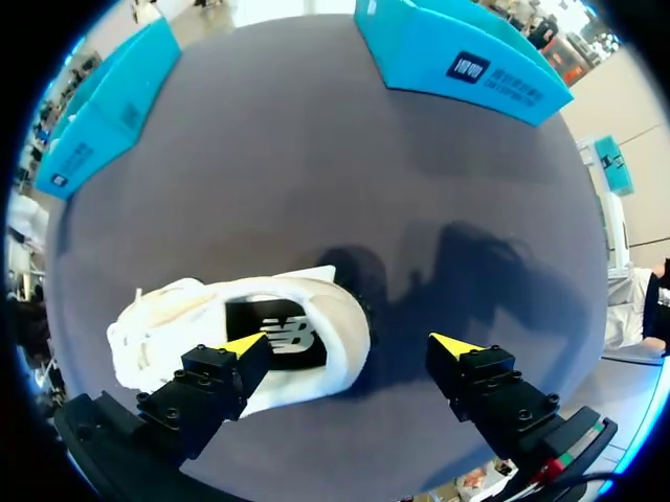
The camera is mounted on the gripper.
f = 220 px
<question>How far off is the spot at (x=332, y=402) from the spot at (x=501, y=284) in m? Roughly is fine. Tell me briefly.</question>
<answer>0.25 meters or so.</answer>
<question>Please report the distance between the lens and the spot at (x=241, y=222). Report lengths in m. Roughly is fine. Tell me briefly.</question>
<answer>0.20 meters, roughly.</answer>
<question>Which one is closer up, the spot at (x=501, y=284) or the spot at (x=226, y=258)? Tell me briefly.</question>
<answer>Going with the spot at (x=226, y=258).</answer>
